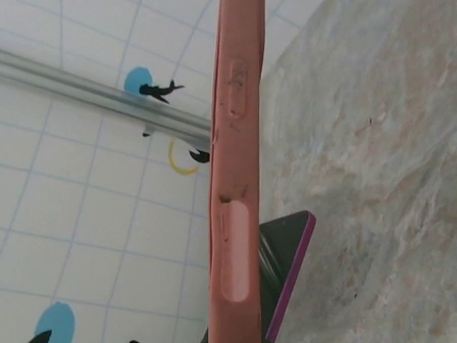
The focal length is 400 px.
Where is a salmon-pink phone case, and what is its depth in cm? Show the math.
Position in the image: (235, 316)
Edge pixels: (210, 217), (258, 217)
Span in the image = 258 - 210 = 48 px
Physical span ≈ 1.0 cm
Distance = focal length · physical span / span in the image = 400 · 1.0 / 48 = 8.3 cm
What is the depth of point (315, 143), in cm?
38.1
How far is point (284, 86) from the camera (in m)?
0.494
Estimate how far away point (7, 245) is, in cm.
55.0
